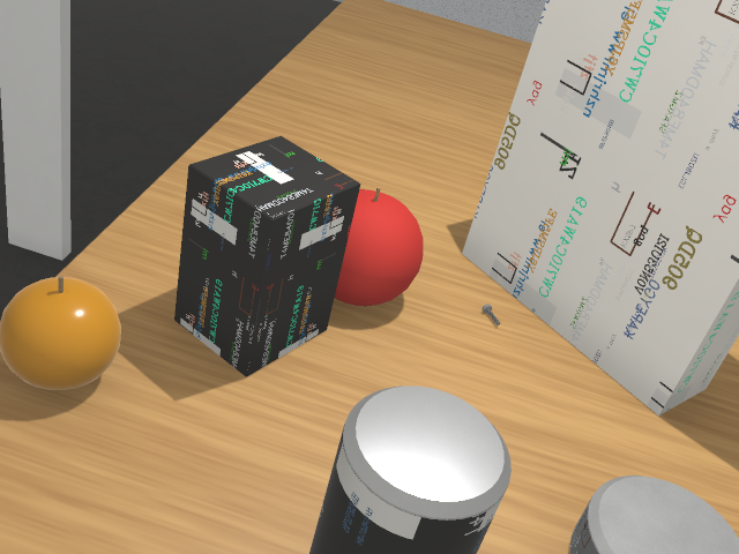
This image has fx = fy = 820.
The estimated depth of the surface at (136, 203) from the camera is 61.7 centimetres.
The camera sees the box at (262, 251) at a depth of 44.0 centimetres.
The surface at (310, 169) lies at a distance from the box at (262, 251) of about 6.6 centimetres.
The surface at (596, 61) sits 52.0 centimetres from the camera.
The 3D distance between the surface at (701, 298) and the surface at (136, 203) comes to 40.3 centimetres.
Seen from the camera, the surface at (686, 212) lies at a depth of 49.4 centimetres.
Measured from the camera, the surface at (701, 298) is 49.9 centimetres away.
